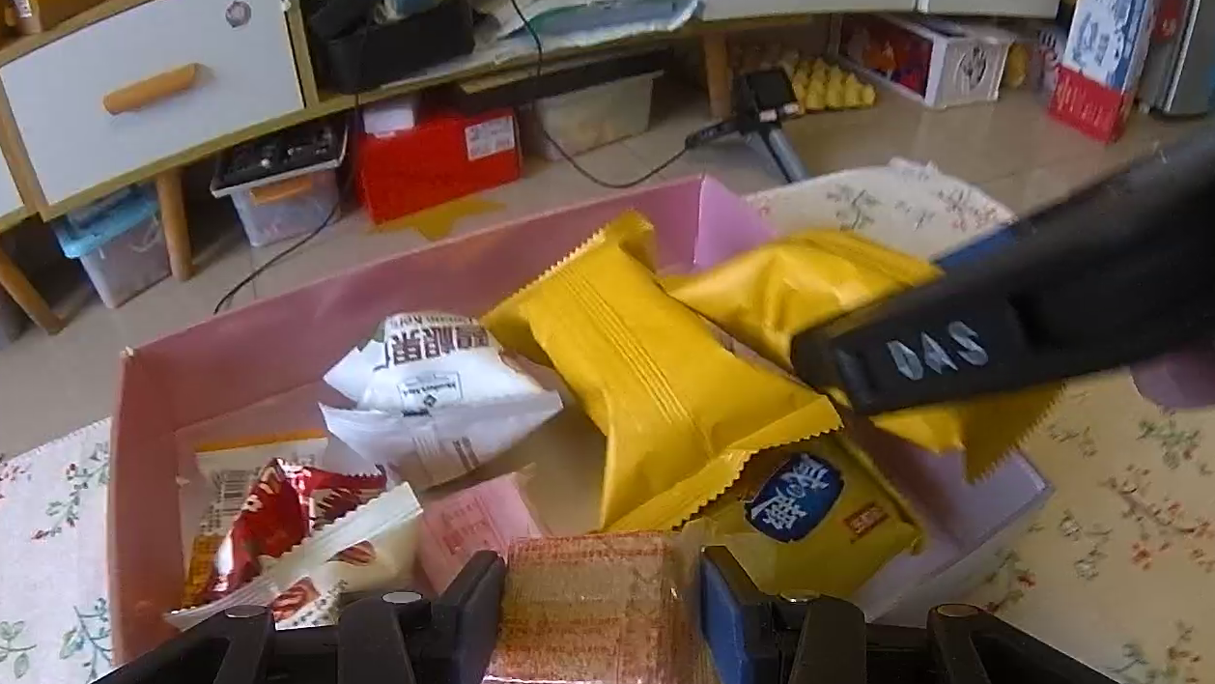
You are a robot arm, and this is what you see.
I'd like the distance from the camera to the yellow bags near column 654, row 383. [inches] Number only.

7.8

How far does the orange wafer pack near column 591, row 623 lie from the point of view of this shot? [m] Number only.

0.130

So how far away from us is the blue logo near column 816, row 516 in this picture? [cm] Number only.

19.6

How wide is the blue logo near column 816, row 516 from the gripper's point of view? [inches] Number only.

0.8

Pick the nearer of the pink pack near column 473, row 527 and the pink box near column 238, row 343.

pink pack

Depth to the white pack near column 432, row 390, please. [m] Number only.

0.210

